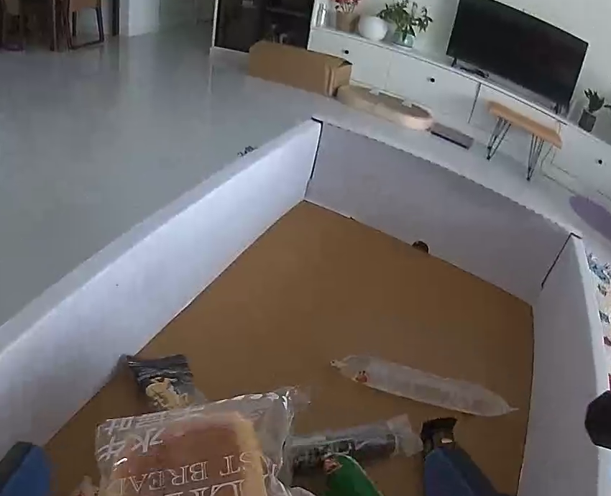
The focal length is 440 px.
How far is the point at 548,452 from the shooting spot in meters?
0.246

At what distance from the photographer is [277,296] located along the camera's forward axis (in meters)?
0.364

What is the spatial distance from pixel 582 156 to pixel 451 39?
1.079 metres

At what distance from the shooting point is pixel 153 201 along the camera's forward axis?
4.866 feet

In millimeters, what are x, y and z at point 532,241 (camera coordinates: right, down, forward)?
(233, -15, 413)

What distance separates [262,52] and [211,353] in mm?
2752

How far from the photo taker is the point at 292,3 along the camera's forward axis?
9.174 feet

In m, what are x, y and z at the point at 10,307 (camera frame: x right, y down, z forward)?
(-0.780, 0.136, 0.981)

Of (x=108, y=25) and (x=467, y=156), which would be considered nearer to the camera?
(x=467, y=156)

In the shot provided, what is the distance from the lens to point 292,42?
2933 millimetres

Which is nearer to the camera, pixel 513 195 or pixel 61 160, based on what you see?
pixel 61 160

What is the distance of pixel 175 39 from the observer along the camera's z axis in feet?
11.613

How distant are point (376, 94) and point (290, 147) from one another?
2.552m

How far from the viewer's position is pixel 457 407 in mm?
301

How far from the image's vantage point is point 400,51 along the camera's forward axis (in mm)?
2616

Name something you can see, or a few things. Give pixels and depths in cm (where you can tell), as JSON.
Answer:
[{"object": "clear long sausage", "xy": [415, 385]}, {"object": "white-walled cardboard box", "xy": [85, 328], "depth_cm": 21.6}]

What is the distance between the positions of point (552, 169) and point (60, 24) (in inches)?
152.10

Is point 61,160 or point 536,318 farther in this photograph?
point 61,160
